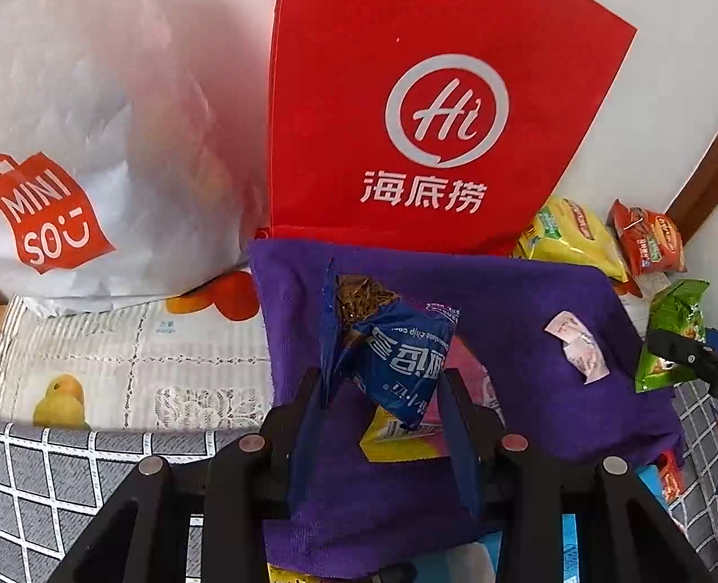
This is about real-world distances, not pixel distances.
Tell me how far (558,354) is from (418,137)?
0.219 meters

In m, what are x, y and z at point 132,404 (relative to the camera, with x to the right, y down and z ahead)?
(-0.158, 0.078, 0.194)

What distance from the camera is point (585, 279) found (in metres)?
0.309

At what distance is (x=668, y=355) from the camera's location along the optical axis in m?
0.157

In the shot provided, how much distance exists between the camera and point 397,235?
274 millimetres

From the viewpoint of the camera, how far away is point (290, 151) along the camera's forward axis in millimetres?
207

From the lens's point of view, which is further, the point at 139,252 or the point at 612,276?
the point at 612,276

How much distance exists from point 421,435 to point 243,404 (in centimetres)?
11.7

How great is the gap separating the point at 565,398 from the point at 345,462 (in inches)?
7.60

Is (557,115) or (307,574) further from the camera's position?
(557,115)

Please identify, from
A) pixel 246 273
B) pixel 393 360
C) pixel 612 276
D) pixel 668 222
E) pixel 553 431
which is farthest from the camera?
pixel 668 222

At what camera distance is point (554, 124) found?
0.199 m

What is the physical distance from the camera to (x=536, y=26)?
141 mm

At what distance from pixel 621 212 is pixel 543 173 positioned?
31.7cm

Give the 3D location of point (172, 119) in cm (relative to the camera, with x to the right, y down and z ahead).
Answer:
(-11.1, -10.0, 16.3)

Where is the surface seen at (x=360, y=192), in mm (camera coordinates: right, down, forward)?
(1, -71, 241)

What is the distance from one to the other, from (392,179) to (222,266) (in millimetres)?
151

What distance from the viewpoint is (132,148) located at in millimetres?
142

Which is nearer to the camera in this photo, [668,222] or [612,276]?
[612,276]

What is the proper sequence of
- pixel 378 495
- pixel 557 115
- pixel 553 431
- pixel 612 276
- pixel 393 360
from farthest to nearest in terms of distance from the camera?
pixel 612 276, pixel 553 431, pixel 557 115, pixel 378 495, pixel 393 360

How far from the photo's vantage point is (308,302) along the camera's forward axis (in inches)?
9.51

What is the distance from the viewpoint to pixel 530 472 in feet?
0.196

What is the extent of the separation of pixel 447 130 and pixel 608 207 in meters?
0.406
